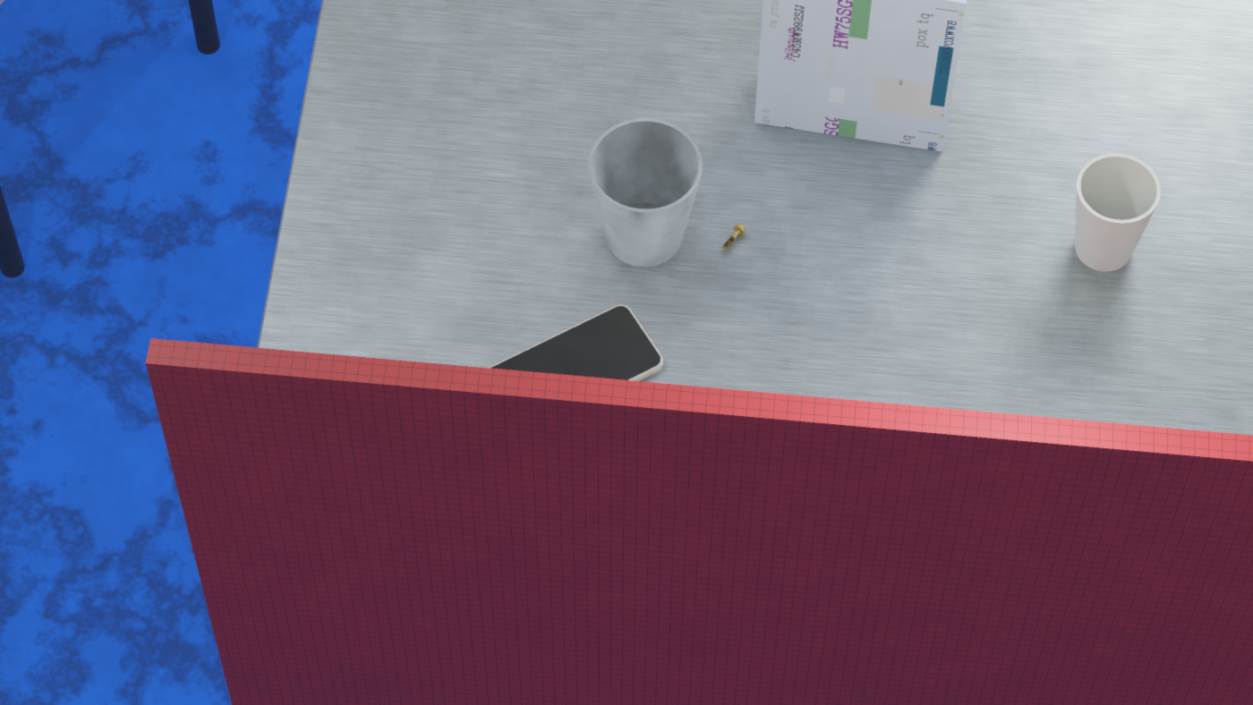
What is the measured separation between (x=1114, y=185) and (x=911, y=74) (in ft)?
0.618

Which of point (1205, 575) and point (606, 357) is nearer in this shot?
point (1205, 575)

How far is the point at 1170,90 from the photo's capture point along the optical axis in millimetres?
2609

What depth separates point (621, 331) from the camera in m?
2.474

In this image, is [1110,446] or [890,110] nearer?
[1110,446]

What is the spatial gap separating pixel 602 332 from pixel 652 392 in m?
0.399

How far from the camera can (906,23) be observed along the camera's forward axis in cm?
243.6

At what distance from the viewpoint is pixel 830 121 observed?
2567 millimetres

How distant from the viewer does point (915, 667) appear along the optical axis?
237.8 centimetres

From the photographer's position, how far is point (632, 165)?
2.506 meters

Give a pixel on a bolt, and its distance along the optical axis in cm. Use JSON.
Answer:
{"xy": [738, 231], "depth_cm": 252.6}

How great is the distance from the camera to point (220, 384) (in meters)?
2.103

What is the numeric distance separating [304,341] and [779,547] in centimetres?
47.1

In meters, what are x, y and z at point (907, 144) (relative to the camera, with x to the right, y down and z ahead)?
(0.235, -0.174, 2.575)

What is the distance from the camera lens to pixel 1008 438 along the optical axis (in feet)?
6.765

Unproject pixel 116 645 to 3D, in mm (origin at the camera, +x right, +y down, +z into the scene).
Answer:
(-550, 316, 3313)

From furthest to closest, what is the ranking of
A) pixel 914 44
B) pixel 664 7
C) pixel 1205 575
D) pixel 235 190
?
pixel 235 190 > pixel 664 7 > pixel 914 44 > pixel 1205 575

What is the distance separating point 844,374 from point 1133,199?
278mm
